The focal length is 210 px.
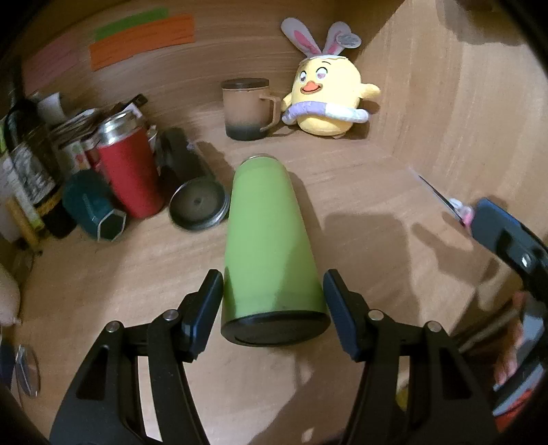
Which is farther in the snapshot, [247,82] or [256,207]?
[247,82]

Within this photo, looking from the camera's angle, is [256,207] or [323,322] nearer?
[323,322]

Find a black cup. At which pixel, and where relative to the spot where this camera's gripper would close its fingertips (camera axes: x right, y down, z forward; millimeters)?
(192, 192), offset (-78, -64, 60)

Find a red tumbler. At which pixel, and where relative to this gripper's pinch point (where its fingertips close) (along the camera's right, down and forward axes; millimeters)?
(128, 171), offset (-155, -89, 51)

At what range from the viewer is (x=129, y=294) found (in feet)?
0.518

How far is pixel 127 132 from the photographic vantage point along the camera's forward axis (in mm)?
161

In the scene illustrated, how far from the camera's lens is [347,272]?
0.183 meters

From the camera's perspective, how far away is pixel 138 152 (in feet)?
0.592

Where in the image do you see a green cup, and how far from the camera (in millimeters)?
(271, 246), 123 millimeters

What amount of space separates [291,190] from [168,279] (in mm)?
142

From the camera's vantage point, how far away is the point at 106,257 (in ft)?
0.606

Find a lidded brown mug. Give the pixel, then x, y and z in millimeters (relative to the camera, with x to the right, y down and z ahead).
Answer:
(245, 110), at (-51, -200, 334)

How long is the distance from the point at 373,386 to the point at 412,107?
0.410 metres

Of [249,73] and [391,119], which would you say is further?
[249,73]

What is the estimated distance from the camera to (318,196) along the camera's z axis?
0.263m

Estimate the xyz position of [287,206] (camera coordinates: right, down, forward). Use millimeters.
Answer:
(10, -11, 156)

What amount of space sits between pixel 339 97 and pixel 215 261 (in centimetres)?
33.7

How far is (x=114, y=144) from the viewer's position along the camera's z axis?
0.154m

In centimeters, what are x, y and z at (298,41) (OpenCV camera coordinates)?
(5.1, -38.3, 32.2)

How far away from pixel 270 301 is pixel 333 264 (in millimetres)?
110

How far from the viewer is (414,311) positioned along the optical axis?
0.148 metres
